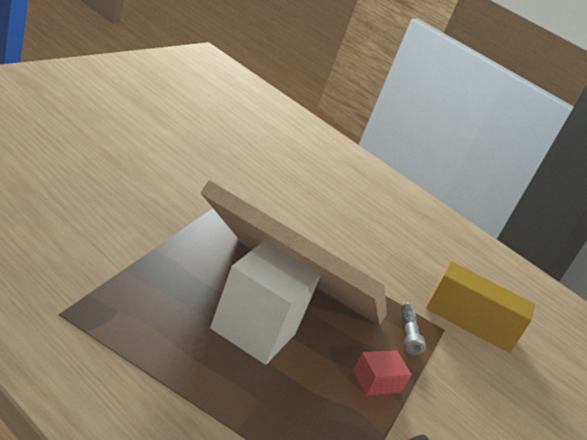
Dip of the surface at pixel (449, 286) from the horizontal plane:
90 degrees
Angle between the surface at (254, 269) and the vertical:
90 degrees
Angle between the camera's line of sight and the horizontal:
32 degrees
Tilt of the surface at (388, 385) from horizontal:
90 degrees
